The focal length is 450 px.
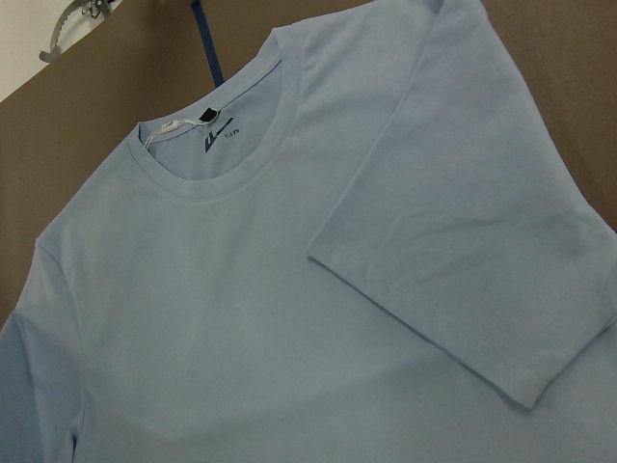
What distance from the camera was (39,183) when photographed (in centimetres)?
49.1

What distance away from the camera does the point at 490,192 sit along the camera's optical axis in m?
0.295

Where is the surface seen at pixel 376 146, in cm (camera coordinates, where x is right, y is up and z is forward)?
(5.0, 6.2, 33.2)

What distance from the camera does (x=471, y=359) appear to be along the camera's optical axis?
28.5cm

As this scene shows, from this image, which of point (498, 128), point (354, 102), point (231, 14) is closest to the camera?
point (498, 128)

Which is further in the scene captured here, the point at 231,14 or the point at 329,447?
the point at 231,14

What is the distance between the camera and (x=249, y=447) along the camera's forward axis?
1.116 feet

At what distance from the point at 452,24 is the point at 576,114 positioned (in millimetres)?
109

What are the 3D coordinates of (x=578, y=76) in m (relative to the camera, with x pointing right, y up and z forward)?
(0.173, 0.099, 0.286)

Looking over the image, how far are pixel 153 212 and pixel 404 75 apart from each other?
0.826ft

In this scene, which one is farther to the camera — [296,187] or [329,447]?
[296,187]

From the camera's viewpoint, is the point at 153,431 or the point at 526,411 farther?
the point at 153,431

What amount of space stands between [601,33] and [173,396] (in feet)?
1.355

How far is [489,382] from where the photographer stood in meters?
0.279

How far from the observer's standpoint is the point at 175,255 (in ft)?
1.304

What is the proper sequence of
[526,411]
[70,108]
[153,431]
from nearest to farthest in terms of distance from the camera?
[526,411]
[153,431]
[70,108]

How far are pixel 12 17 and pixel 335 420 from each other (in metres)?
0.841

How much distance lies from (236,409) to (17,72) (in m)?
0.684

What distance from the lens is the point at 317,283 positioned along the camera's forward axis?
0.338 meters

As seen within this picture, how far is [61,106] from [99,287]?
0.712 ft

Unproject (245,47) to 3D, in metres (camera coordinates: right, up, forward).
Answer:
(-0.058, 0.164, 0.402)

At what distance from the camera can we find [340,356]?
32.2 cm

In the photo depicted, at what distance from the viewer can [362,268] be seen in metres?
0.324
